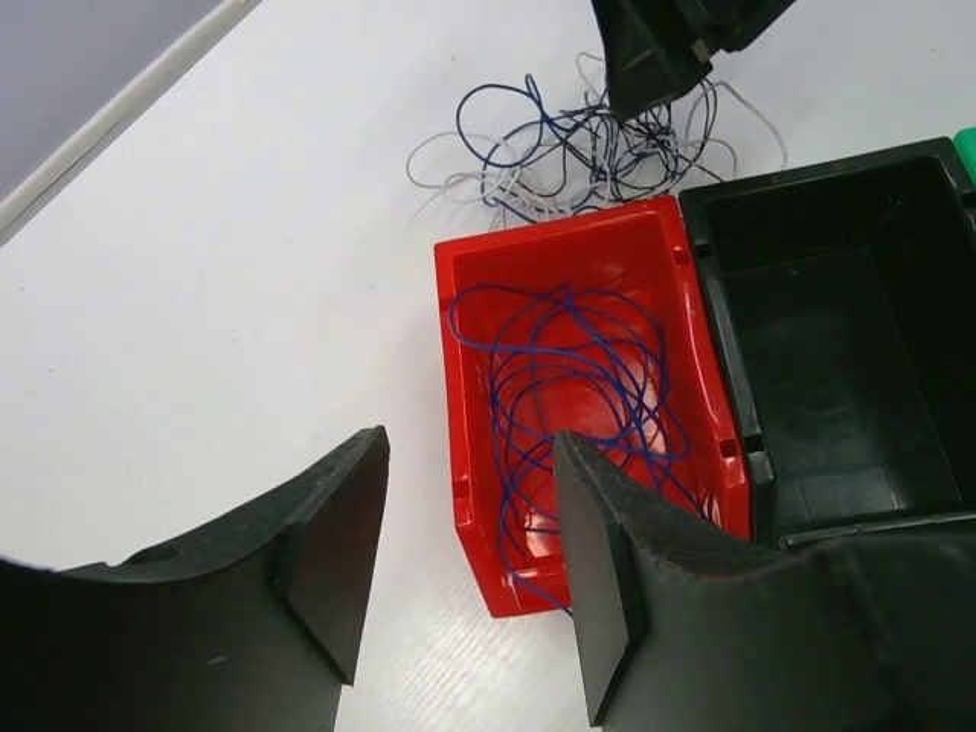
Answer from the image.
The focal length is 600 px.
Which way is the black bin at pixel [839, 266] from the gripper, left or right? Right.
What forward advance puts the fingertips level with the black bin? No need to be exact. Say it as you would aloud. Seven inches.
